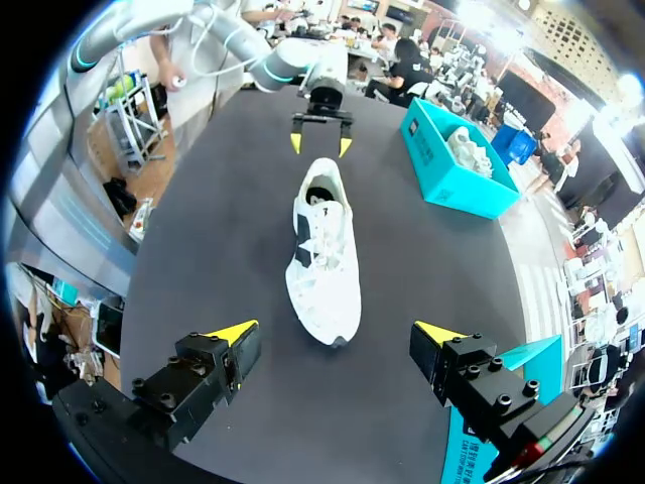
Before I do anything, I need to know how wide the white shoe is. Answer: 9.2 cm
